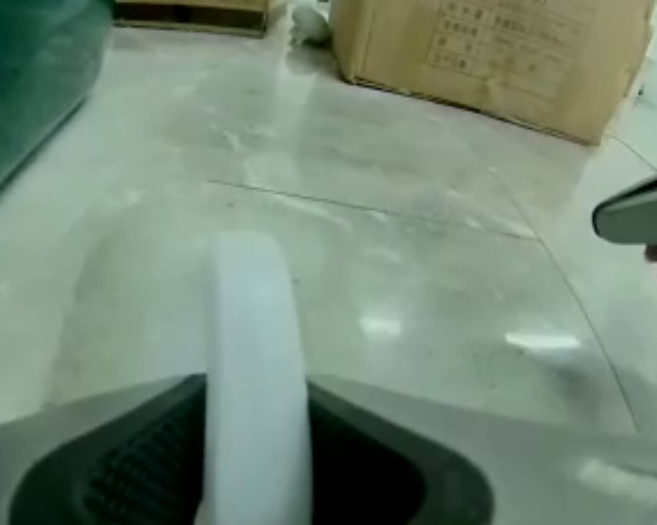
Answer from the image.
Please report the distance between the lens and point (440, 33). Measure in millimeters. About 503 millimeters
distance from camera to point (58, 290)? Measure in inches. About 6.3 inches
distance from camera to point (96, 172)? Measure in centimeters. About 24.1 centimeters
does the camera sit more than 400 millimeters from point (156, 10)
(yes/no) Yes
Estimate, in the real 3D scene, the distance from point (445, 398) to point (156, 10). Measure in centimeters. About 102.0 centimeters
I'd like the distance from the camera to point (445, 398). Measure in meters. About 0.187 meters
